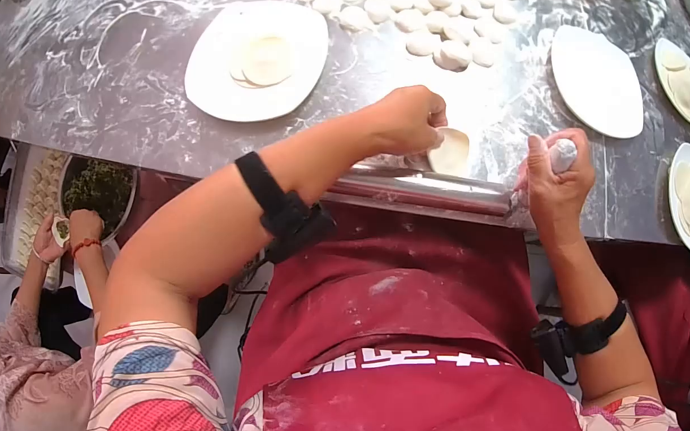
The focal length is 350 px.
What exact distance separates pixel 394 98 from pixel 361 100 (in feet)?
0.360

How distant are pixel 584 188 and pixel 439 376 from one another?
0.215 metres

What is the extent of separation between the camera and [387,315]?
1.122ft

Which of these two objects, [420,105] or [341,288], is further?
[341,288]

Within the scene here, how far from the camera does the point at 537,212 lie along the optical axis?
29.7cm

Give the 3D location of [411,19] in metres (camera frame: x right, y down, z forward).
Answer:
(0.084, -0.260, 0.403)

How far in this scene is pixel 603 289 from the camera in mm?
278

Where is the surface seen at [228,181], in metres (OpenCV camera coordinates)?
(-0.086, -0.023, 0.245)

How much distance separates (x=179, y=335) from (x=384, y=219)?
298 millimetres

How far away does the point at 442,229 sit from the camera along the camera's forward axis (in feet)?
1.442

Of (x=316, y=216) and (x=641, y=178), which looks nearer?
(x=316, y=216)

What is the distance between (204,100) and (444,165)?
300mm

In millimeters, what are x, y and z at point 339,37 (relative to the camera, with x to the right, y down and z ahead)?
(-11, -230, 407)

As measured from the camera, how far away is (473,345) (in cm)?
30.8

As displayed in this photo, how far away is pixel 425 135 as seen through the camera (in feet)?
1.030

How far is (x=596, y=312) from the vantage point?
0.279 m

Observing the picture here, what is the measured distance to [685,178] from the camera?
0.363 meters

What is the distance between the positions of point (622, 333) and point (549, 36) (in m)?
0.425

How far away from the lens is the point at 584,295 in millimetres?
284

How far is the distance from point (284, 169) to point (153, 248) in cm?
11.9
